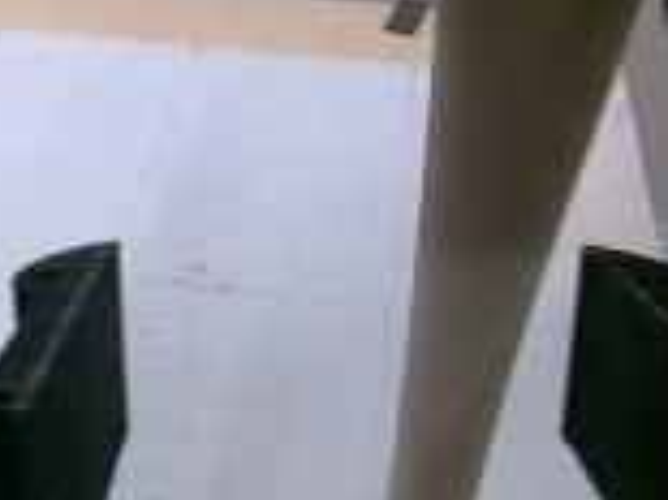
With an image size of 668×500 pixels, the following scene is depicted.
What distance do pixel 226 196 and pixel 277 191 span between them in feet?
0.085

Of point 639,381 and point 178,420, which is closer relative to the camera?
point 639,381

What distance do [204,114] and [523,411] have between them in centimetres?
24.3

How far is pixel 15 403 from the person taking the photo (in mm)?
70

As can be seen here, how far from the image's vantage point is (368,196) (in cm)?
46.9

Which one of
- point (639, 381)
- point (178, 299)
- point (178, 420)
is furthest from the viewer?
point (178, 299)

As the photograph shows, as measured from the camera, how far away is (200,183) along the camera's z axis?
46.9 centimetres

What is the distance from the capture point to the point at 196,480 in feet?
1.123

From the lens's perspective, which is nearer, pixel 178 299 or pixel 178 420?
pixel 178 420

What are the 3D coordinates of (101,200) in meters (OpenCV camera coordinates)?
(-0.115, -0.024, 0.453)

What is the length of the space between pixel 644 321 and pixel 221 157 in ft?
1.339

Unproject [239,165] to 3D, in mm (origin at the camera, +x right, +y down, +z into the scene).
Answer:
(-49, -43, 480)

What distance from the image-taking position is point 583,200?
0.473 metres

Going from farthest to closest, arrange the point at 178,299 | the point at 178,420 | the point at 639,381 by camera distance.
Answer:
1. the point at 178,299
2. the point at 178,420
3. the point at 639,381

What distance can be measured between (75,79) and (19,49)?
0.049 m

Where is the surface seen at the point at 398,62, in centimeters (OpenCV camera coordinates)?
(3.8, -11.2, 56.9)

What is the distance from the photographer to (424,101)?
531 mm

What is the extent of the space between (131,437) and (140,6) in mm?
353

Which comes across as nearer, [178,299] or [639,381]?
[639,381]

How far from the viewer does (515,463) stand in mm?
358

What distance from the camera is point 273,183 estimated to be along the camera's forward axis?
0.472m

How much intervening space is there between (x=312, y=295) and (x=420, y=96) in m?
0.170

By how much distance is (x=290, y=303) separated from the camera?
0.411 m
